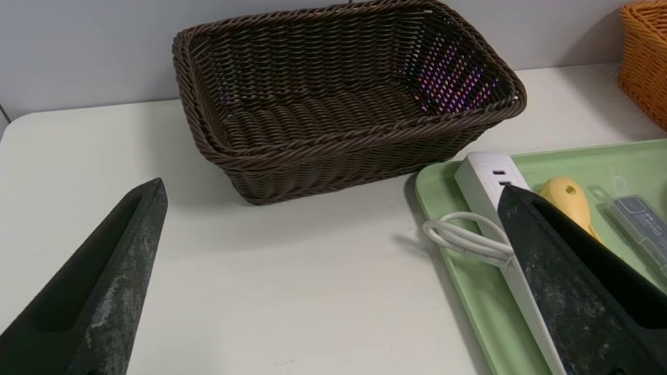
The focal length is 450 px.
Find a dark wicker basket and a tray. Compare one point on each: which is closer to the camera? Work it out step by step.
Dark wicker basket: pixel (342, 94), depth ≈ 52.8 cm
Tray: pixel (660, 162), depth ≈ 47.5 cm
Depths: 47.5 < 52.8
Answer: tray
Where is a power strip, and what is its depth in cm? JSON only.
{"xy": [487, 173], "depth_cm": 41.5}
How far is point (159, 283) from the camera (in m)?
0.380
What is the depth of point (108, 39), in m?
0.466
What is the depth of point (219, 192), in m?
0.446
